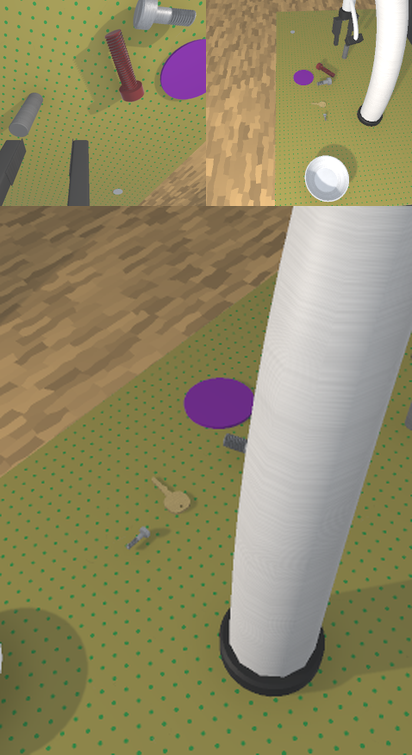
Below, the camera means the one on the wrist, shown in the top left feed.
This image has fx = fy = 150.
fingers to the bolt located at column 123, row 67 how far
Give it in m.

about 0.123 m

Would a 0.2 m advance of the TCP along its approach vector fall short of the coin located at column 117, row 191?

no

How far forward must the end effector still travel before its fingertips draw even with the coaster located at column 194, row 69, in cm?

about 10.3 cm

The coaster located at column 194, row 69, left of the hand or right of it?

right

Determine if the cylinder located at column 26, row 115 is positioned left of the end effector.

yes

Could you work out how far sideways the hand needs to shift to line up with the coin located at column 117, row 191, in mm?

109 mm to the right

